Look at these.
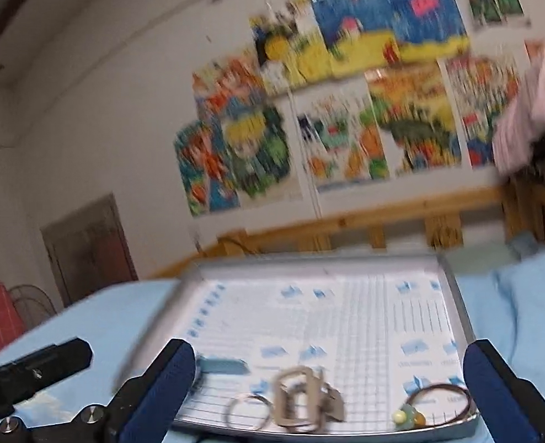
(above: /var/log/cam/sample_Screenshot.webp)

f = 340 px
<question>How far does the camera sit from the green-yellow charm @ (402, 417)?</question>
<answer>21.3 centimetres</answer>
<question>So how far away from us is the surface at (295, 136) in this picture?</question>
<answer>118.8 centimetres</answer>
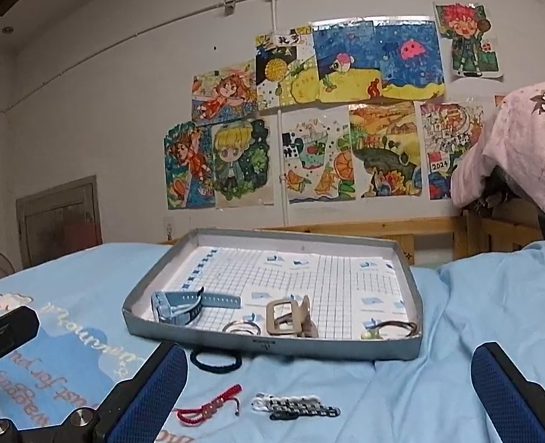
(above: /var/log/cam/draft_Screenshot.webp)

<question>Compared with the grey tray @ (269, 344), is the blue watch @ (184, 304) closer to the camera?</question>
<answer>no</answer>
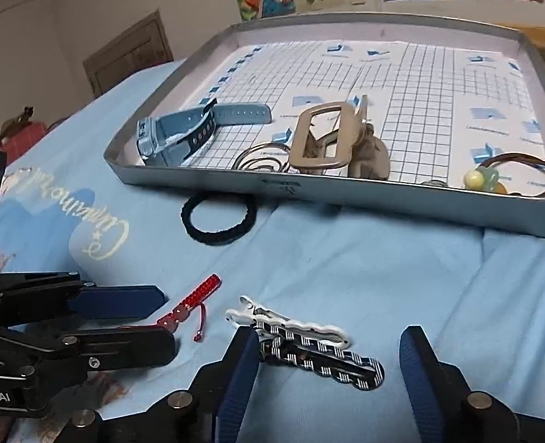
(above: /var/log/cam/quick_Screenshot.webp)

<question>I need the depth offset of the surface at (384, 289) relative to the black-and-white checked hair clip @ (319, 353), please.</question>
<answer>2.9 centimetres</answer>
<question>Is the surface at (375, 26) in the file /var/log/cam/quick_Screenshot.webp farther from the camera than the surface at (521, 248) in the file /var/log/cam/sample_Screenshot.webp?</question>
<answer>no</answer>
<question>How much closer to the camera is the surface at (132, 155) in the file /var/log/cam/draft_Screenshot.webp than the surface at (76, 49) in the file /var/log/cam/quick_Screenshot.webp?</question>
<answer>31.0 centimetres</answer>
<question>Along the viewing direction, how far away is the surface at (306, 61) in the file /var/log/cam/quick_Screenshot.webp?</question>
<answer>31.6 centimetres</answer>
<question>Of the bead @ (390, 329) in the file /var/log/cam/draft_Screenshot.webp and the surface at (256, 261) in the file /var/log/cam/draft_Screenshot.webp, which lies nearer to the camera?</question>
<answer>the bead @ (390, 329) in the file /var/log/cam/draft_Screenshot.webp</answer>
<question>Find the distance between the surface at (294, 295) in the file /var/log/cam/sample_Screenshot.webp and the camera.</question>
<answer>41.9 centimetres</answer>
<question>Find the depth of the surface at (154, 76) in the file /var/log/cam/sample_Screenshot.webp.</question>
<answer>138.5 centimetres</answer>
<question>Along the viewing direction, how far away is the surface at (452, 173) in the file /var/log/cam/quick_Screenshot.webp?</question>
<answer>18.4 centimetres</answer>
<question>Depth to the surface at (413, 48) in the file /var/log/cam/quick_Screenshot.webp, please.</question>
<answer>29.7 centimetres</answer>
